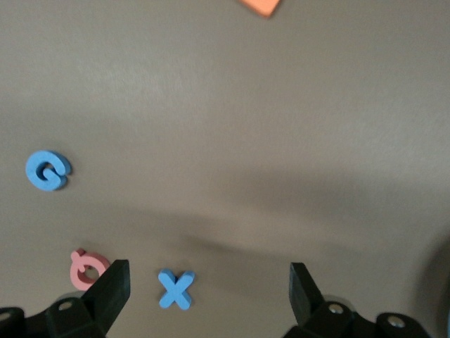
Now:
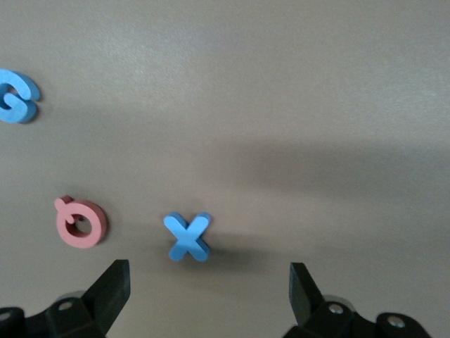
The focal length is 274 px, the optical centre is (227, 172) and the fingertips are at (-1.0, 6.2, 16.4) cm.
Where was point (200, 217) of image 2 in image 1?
[186, 275]
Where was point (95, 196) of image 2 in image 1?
[103, 249]
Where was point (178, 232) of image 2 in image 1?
[168, 286]
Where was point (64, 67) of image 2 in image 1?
[90, 146]
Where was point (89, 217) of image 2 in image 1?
[98, 268]
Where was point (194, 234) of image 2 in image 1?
[181, 288]
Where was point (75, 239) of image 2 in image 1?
[84, 284]
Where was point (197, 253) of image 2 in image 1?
[182, 303]
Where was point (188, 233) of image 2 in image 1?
[176, 287]
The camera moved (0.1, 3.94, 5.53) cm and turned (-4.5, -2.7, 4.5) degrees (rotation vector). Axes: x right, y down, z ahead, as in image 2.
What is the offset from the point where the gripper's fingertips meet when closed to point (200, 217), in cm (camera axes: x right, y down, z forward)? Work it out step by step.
In image 1: (186, 275)
Lens distortion: small
With the camera's turn undone = (186, 275) rotated by (4.5, 2.7, -4.5) degrees = (207, 253)
Disparity in y = 253 - 217 = 36 px
Pixels from centre = 253 - 172 = 81 px
Depth = (focal length · move down - pixels from centre · move ahead) / disparity = (274 · 3.94 - 81 · 5.53) / 36 = (1079.56 - 447.93) / 36 = 631.63 / 36 = 17.5 cm
Right of the camera = (x - centre x) · depth / focal length = (200 - 227) · 17.5 / 274 = -1.7 cm
Down from the camera = (y - centre y) · depth / focal length = (217 - 172) · 17.5 / 274 = 2.9 cm
Offset = (right, down, depth) - fingertips = (-1.7, 2.9, 17.5) - (-1.0, 6.2, 16.4) = (-0.7, -3.3, 1.1) cm
Is that point where the fingertips would close? no
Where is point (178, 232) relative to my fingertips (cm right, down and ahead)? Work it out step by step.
In image 1: (168, 286)
Lens distortion: small
With the camera's turn undone = (168, 286) rotated by (4.5, 2.7, -4.5) degrees = (191, 264)
Disparity in y = 264 - 232 = 32 px
Pixels from centre = 264 - 172 = 92 px
Depth = (focal length · move down - pixels from centre · move ahead) / disparity = (274 · 3.94 - 92 · 5.53) / 32 = (1079.56 - 508.76) / 32 = 570.8 / 32 = 17.8 cm
Right of the camera = (x - centre x) · depth / focal length = (178 - 227) · 17.8 / 274 = -3.2 cm
Down from the camera = (y - centre y) · depth / focal length = (232 - 172) · 17.8 / 274 = 3.9 cm
Offset = (right, down, depth) - fingertips = (-3.2, 3.9, 17.8) - (-1.0, 6.2, 16.4) = (-2.2, -2.3, 1.4) cm
Is that point where the fingertips would close? no
